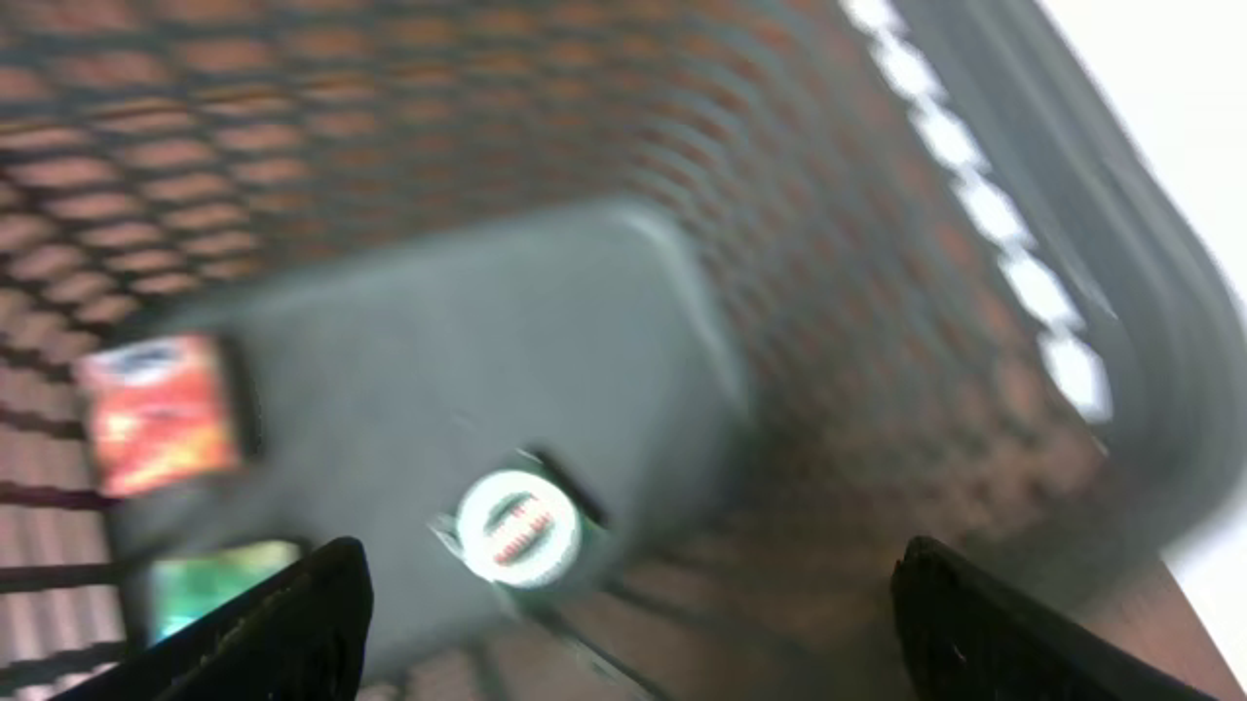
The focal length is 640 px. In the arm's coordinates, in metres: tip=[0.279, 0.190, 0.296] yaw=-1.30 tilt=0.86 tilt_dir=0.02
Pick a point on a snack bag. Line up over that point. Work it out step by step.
Snack bag: pixel (162, 437)
Where the gripper would land: (481, 588)
Error right in the image ≈ -0.157 m
Error up in the image ≈ 0.064 m
Image right, in the arm's axes = (cos(yaw), sin(yaw)) = (cos(-1.30), sin(-1.30)) = (0.267, -0.964)
Image up, in the arm's axes = (-sin(yaw), cos(yaw)) = (0.964, 0.267)
Move = error right · image right + error up · image up = -0.157 · (0.267, -0.964) + 0.064 · (0.964, 0.267) = (0.020, 0.168) m
Target = tip + move = (0.279, 0.190) + (0.020, 0.168) = (0.299, 0.358) m
Length of the move = √(0.020² + 0.168²) = 0.169 m
Already lined up (within 0.02 m)? 0.169 ≥ 0.02, so no
